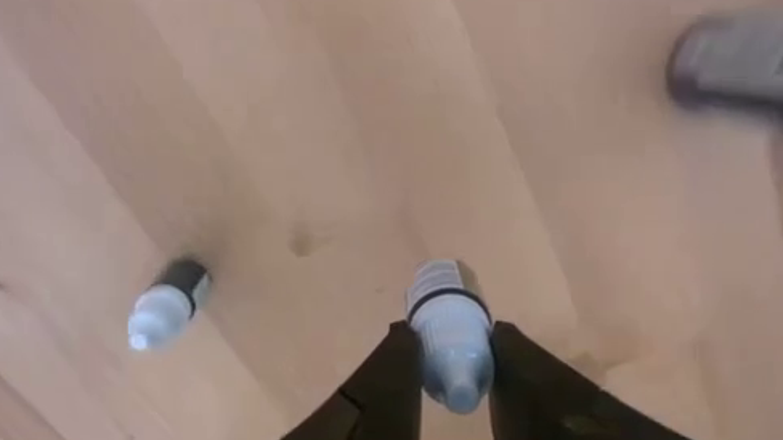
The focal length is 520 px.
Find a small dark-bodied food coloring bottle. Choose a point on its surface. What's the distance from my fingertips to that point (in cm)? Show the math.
Where the fingertips would meet: at (465, 355), depth ~ 10.9 cm
Small dark-bodied food coloring bottle: at (169, 302), depth ~ 17.9 cm
Forward = object depth - fingertip depth = 17.9 - 10.9 = 7.0 cm
Right of the fingertips ~ -9.5 cm
Down from the fingertips ~ -0.6 cm
Distance = sqrt(forward**2 + right**2 + down**2) = sqrt(7.0**2 + (-9.5)**2 + (-0.6)**2) = 11.8 cm
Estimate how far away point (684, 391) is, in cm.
25.2
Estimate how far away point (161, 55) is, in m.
0.176
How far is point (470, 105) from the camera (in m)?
0.190
